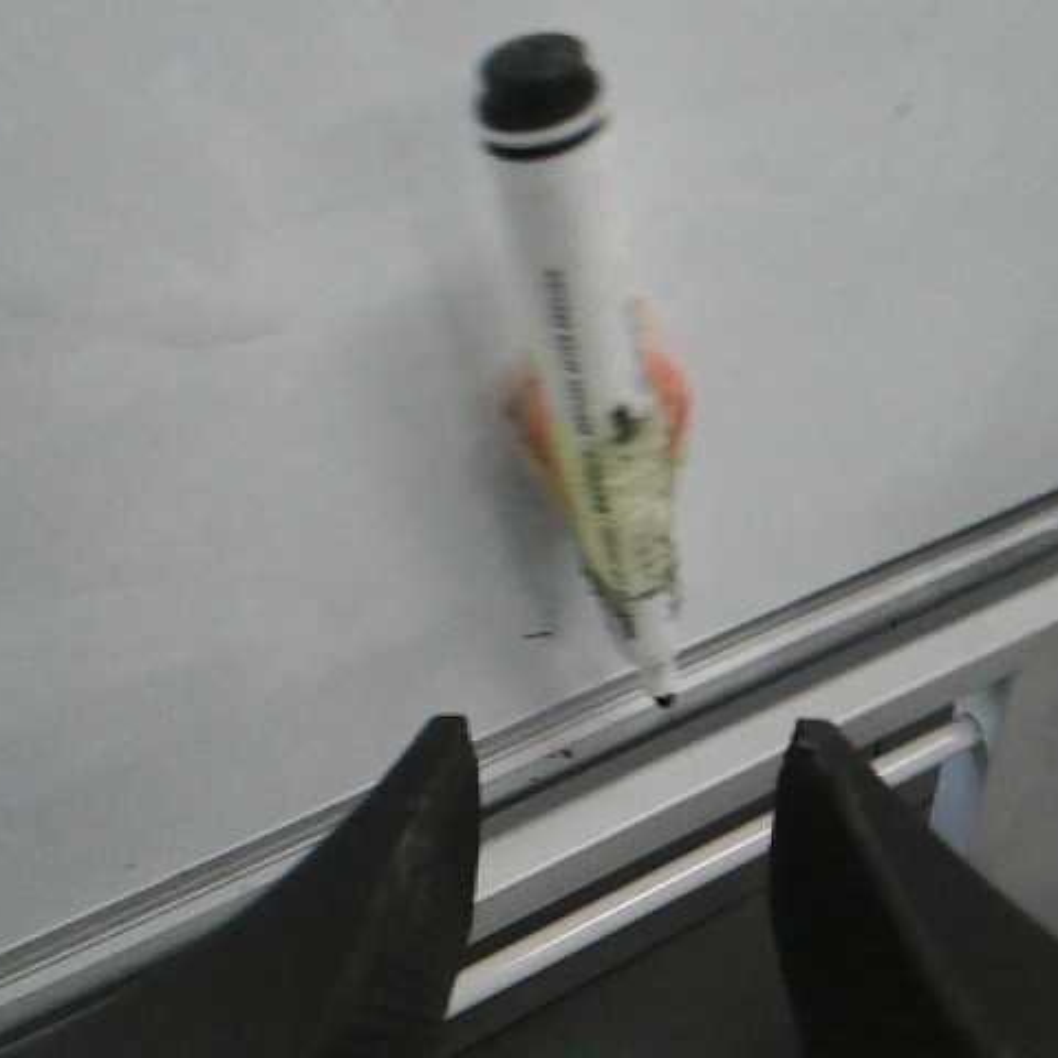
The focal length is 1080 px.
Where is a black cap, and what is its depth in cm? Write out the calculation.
Pixel: (538, 78)
Endpoints: (483, 82), (598, 82)
Span in the image = 598 - 483 = 115 px
True span: about 1.4 cm
Depth = focal length * true span / span in the image = 1080 * 1.4 / 115 = 13.1 cm
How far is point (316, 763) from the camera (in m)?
0.223
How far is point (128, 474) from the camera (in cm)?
16.5
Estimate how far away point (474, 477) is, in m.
0.194
